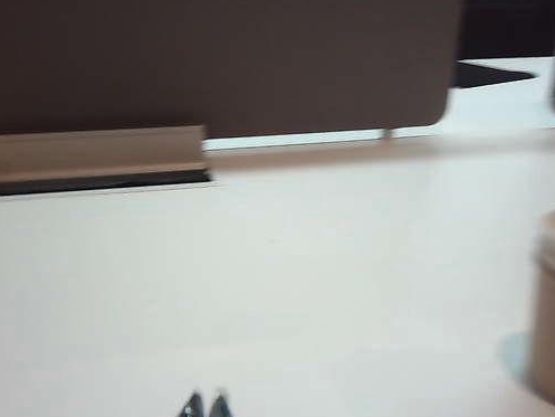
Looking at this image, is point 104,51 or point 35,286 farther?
point 104,51

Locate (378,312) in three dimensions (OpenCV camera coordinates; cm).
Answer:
(8.3, 8.6, 42.4)

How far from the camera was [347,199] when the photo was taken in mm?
634

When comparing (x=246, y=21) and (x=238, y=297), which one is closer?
(x=238, y=297)

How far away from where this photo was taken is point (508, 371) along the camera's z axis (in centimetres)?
36.5

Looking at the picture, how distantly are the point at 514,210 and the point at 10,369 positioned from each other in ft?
1.773

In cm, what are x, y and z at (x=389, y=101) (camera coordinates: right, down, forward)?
(17.8, -17.1, 81.9)

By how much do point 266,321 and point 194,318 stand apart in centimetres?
5.9

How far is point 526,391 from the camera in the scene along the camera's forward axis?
1.142 feet

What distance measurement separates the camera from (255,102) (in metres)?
0.773

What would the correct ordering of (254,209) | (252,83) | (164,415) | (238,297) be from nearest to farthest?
(164,415) < (238,297) < (254,209) < (252,83)

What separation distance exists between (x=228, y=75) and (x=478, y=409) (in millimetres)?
561

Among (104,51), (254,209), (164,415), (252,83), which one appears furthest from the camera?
(252,83)

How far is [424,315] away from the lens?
1.383 feet

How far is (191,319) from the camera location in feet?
1.353

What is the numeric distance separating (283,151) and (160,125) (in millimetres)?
194

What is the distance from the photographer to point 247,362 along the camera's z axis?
1.206 feet

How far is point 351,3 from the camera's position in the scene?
73.7 cm

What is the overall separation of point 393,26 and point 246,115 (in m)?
0.255

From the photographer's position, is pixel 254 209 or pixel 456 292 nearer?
pixel 456 292

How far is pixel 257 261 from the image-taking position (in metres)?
0.496

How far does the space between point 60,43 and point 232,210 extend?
33.2 cm

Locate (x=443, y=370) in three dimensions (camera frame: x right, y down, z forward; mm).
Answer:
(117, 115, 364)
